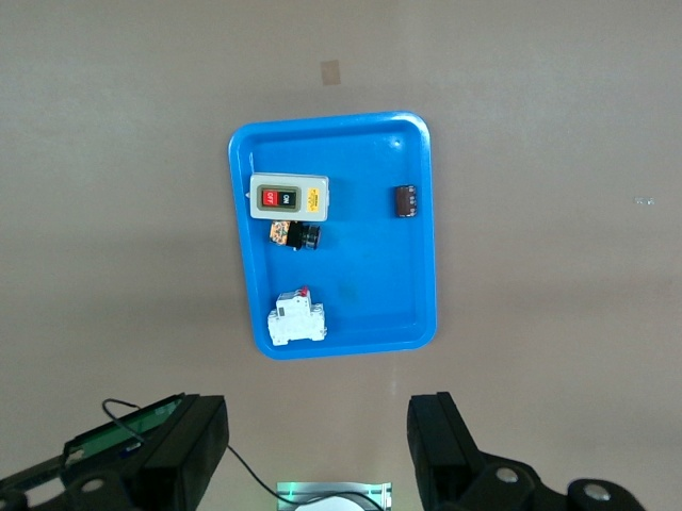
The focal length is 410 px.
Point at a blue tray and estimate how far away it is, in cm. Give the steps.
Pixel: (362, 309)
Opposite edges: (327, 117), (346, 355)
Size in the image = √((346 - 327)² + (355 - 117)²) = 239 px
Physical size ≈ 33.0 cm
Distance = focal length × physical size / size in the image = 410 × 33.0 / 239 = 56.6 cm
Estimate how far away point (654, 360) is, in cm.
64.4
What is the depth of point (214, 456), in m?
0.143
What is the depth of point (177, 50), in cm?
53.0
